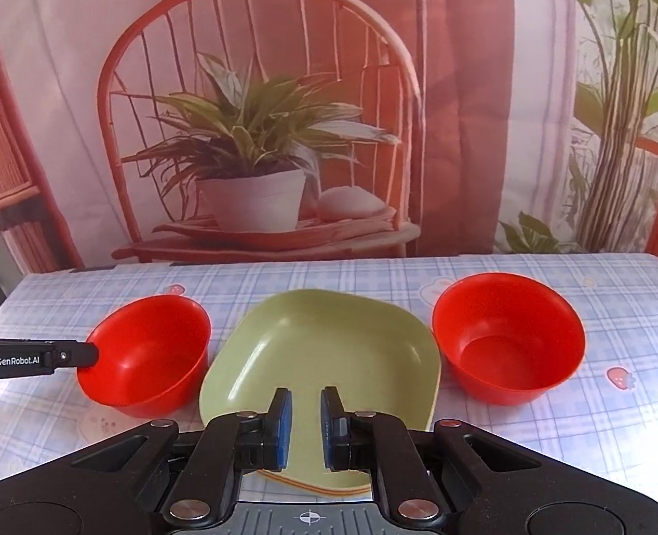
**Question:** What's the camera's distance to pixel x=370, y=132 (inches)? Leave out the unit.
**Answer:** 17.7

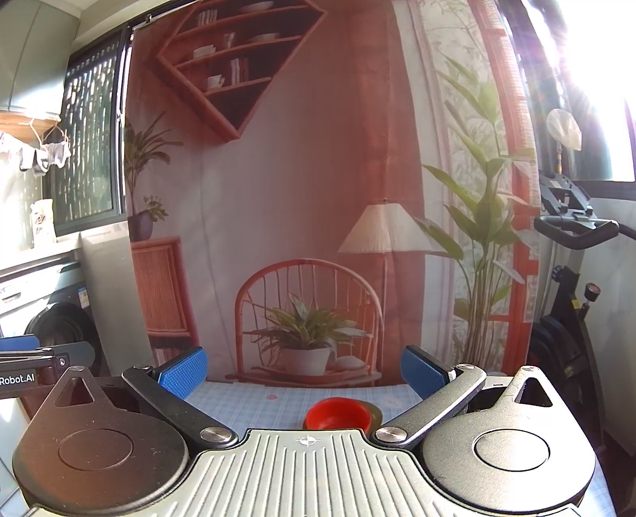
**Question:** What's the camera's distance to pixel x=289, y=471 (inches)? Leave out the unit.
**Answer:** 1.8

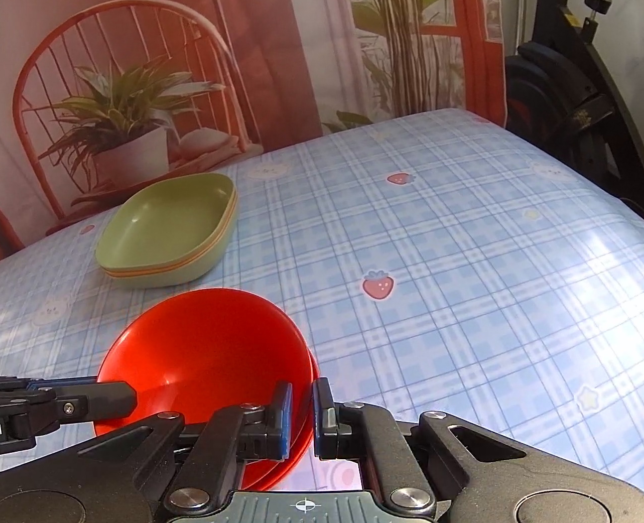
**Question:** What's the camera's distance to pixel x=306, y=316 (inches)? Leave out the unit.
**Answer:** 11.5

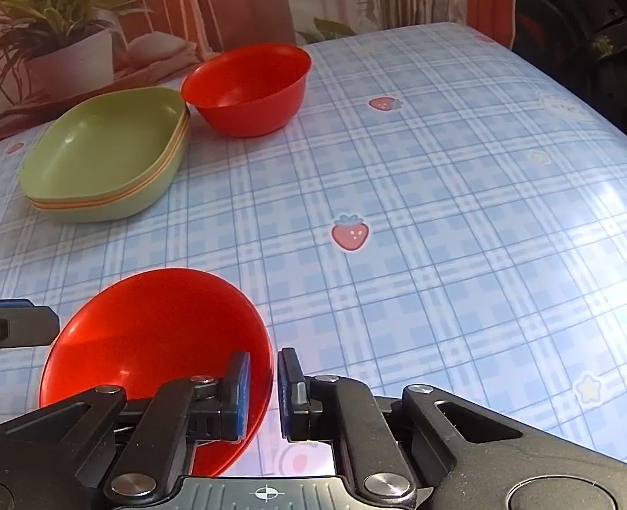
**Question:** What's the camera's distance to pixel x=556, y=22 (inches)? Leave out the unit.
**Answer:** 24.2

